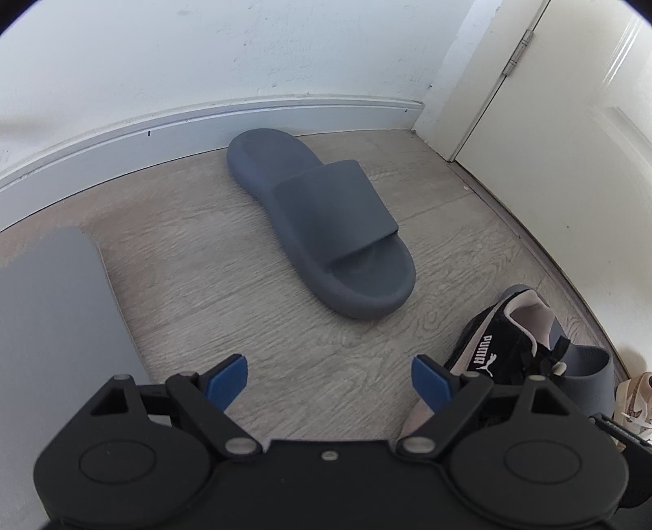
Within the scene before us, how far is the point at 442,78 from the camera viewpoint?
46.1 centimetres

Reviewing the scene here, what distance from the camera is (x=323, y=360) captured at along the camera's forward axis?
0.773 feet

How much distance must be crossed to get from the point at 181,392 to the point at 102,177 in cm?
31.0

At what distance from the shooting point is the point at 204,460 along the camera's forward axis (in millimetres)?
54

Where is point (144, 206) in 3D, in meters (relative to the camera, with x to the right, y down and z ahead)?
(-0.189, -0.076, 0.259)

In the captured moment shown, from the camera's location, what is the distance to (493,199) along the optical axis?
49.4cm

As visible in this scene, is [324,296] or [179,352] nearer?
[179,352]

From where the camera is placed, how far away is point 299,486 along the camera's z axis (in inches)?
1.92

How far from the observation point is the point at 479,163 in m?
0.489

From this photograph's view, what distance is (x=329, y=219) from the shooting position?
0.791 ft

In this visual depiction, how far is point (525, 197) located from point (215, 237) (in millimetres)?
499

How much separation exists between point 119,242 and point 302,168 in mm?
208

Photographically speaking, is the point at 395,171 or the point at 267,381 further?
the point at 395,171

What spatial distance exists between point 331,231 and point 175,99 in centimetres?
23.1

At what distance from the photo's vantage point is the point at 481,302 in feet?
1.097

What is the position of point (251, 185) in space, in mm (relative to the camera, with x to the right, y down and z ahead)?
(-83, -100, 297)

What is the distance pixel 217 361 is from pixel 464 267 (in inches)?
11.94

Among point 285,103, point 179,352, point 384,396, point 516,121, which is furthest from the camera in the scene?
point 516,121

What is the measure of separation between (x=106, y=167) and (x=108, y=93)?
8.5cm

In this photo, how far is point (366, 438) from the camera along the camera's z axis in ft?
0.686

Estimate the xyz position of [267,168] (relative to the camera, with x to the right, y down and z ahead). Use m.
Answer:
(-0.067, -0.120, 0.301)

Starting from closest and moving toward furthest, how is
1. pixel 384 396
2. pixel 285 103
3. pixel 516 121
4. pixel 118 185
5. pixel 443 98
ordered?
pixel 384 396 < pixel 118 185 < pixel 285 103 < pixel 516 121 < pixel 443 98

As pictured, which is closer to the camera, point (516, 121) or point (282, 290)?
point (282, 290)
